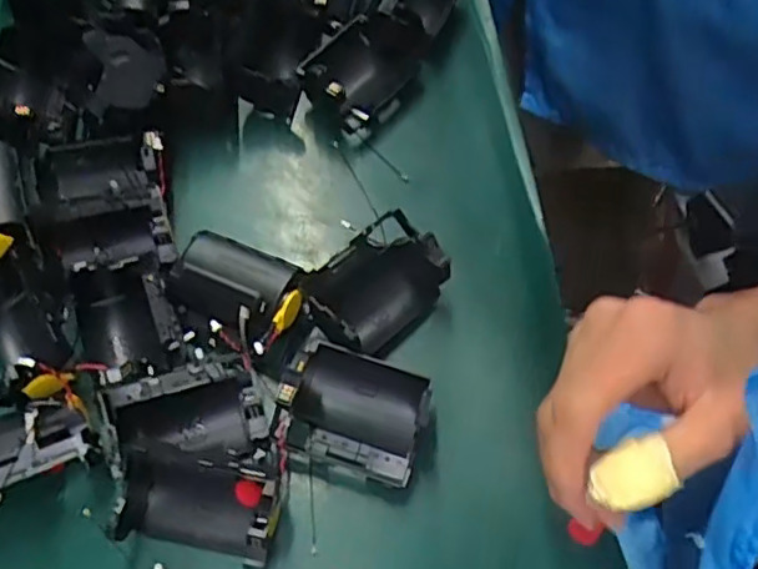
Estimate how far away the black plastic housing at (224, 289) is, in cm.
39.8
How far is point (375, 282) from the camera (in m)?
0.38
